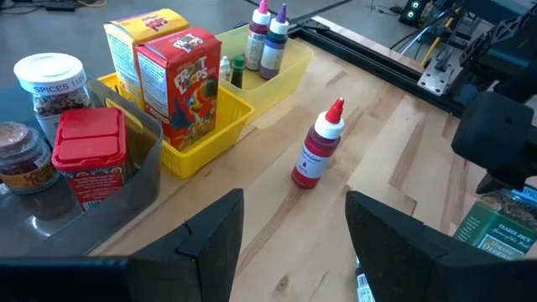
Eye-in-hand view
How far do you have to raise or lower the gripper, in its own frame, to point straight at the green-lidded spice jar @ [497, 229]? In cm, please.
down 9.6 cm
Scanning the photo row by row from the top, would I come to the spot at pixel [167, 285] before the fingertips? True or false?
false
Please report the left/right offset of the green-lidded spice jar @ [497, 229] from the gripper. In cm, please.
right 19.9 cm
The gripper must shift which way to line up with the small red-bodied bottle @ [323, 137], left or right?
right
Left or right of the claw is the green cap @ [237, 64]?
left
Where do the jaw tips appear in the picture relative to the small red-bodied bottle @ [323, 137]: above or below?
below
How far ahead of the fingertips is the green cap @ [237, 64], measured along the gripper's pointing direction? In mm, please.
299 mm
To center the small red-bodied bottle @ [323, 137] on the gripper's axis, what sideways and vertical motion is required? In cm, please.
right 4.1 cm, then down 2.3 cm
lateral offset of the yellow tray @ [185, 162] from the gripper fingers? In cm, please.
left 9.4 cm
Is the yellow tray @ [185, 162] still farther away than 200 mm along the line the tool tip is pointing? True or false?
false
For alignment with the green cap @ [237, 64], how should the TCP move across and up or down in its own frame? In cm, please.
left 5.7 cm, then up 4.3 cm
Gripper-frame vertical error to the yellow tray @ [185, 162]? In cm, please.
down 4.4 cm
